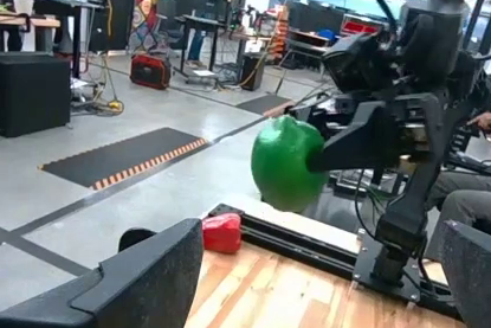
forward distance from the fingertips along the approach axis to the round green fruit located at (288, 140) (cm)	21.2
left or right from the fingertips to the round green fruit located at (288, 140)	left
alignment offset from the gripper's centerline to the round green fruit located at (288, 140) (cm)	1.6 to the left, 2.8 down
